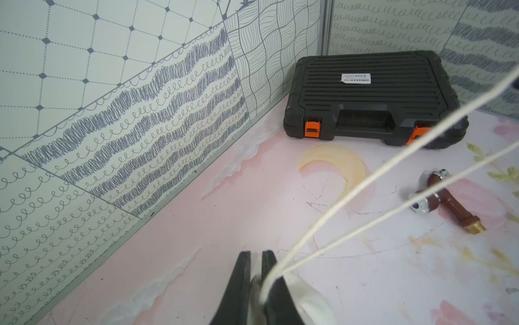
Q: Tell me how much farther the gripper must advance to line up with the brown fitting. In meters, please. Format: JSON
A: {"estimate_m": 0.206}
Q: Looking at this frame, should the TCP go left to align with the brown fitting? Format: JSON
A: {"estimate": false}
